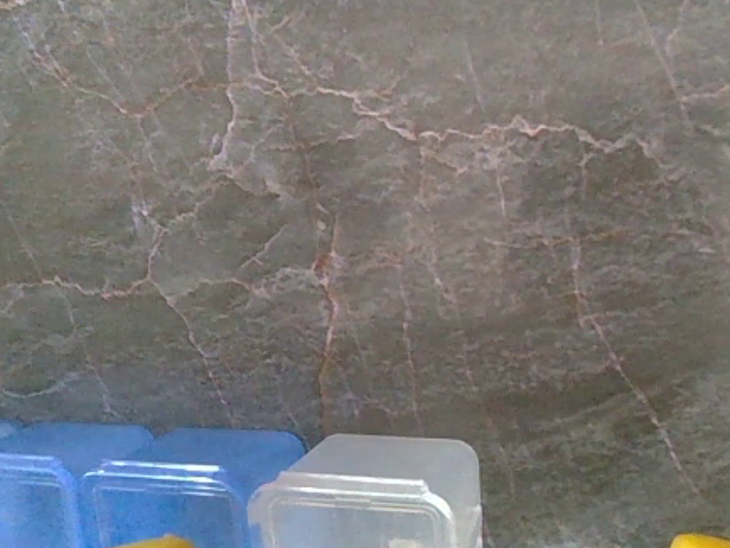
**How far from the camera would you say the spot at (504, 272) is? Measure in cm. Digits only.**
9.5

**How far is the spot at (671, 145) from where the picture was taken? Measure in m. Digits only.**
0.085

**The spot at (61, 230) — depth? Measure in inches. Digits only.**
4.8

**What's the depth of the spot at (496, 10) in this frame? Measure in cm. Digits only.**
9.1

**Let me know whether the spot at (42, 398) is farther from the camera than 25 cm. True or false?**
False.

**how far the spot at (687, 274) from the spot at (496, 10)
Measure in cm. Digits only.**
4.5

